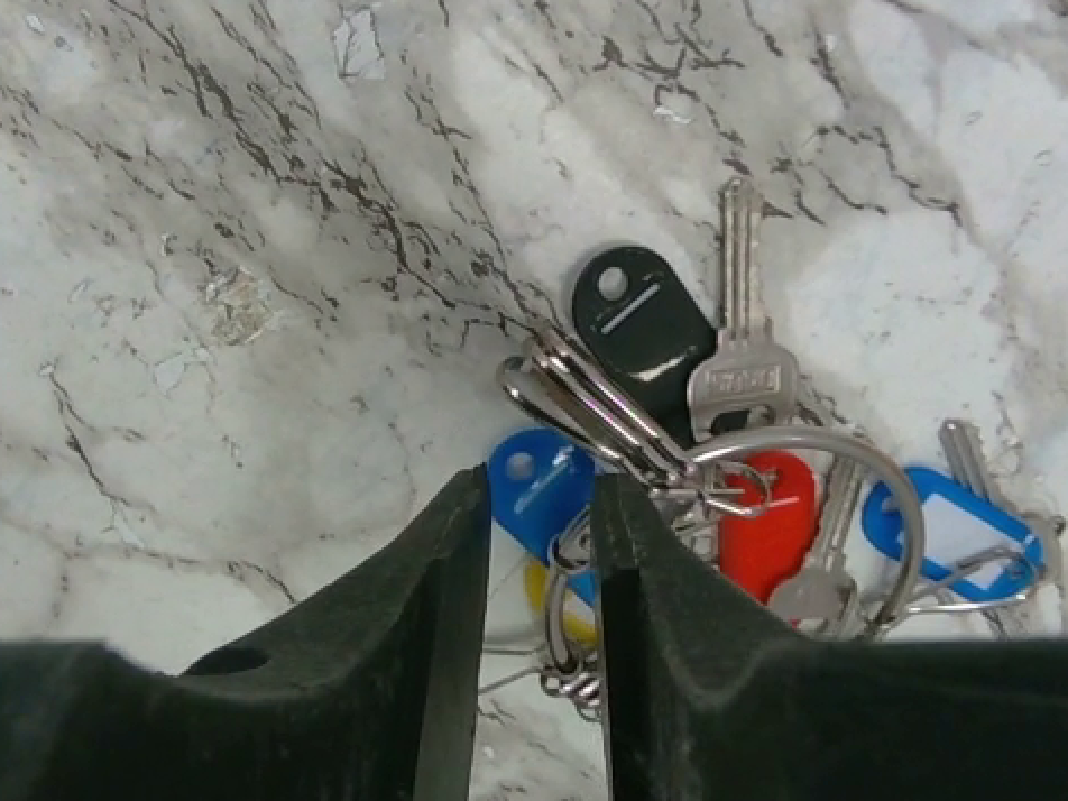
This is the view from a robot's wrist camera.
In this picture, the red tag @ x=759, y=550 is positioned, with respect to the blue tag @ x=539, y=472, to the right.
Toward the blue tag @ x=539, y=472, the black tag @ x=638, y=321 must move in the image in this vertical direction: down.
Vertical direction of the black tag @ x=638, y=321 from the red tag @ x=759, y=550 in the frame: up
